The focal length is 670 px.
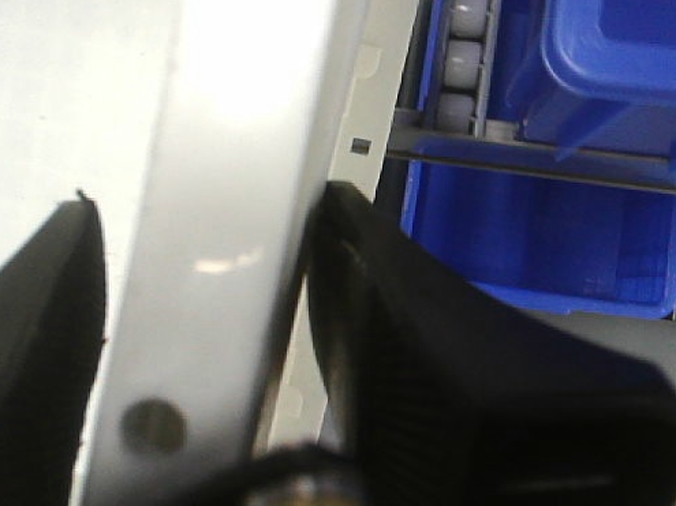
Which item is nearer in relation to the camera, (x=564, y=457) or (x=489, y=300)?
(x=564, y=457)

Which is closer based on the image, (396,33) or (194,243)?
(194,243)

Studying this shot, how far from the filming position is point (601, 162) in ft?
1.352

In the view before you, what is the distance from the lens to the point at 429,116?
1.416 feet

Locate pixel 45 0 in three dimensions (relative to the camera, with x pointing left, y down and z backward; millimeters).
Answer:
(123, -107, -285)

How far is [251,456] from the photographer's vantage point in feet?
0.272

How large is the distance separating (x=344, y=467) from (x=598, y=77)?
0.727ft

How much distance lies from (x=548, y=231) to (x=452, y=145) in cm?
51.6

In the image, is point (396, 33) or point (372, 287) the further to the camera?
point (396, 33)

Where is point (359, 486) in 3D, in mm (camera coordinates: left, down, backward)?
(-2, 23, -67)

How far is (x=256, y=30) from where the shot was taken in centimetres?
8.2

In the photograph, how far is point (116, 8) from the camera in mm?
285

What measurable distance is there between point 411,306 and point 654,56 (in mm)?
217

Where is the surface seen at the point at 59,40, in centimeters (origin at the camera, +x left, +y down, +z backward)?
(11.8, -9.0, -28.6)

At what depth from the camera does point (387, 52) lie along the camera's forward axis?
1.092ft

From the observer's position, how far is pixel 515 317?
8.0 centimetres

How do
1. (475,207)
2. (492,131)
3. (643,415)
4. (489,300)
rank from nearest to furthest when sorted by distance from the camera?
(643,415) → (489,300) → (492,131) → (475,207)

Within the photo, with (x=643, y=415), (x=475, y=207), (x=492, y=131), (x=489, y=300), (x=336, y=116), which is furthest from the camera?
(x=475, y=207)

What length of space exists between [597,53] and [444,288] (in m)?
0.198

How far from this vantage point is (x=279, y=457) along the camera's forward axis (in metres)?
0.069

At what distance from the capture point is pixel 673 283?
0.754 metres

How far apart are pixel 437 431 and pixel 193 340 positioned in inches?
1.30

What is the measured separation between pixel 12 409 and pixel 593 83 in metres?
0.234
